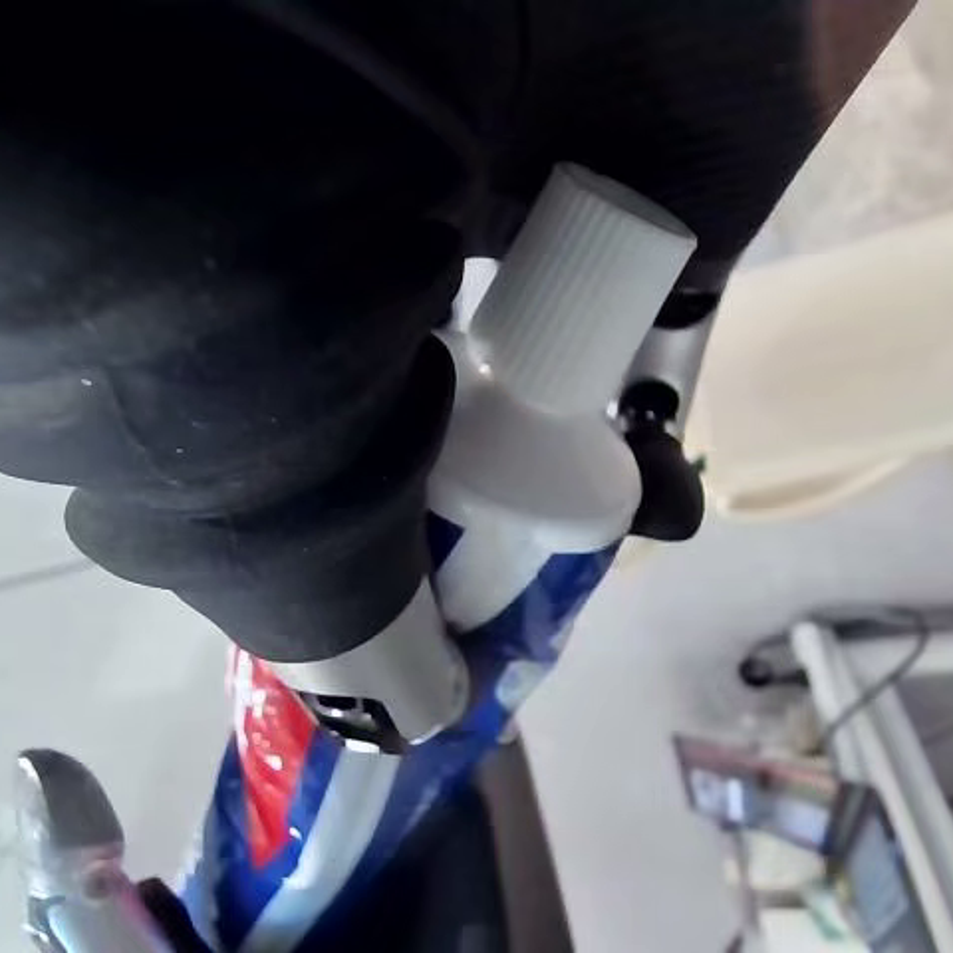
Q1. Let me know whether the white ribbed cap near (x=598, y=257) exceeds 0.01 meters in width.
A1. Yep.

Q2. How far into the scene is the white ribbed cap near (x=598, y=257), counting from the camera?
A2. I'd estimate 78 millimeters.

